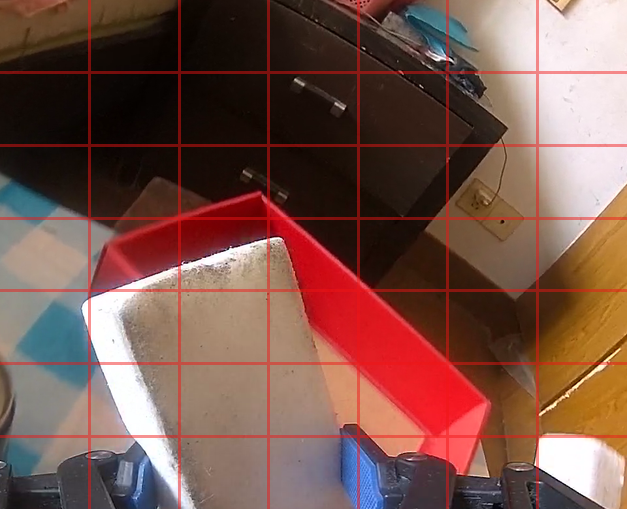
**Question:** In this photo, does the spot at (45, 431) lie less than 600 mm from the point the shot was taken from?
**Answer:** yes

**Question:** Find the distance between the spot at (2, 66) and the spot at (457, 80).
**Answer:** That's roughly 684 mm.

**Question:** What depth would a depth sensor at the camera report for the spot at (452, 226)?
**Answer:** Approximately 1245 mm.

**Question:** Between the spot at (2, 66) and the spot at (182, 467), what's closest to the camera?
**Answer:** The spot at (182, 467), it seems.

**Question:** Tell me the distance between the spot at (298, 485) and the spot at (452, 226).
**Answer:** It's about 1194 mm.

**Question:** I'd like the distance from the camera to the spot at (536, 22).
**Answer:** The depth is 968 mm.

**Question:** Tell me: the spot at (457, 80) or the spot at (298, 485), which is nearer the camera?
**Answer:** The spot at (298, 485) is closer to the camera.

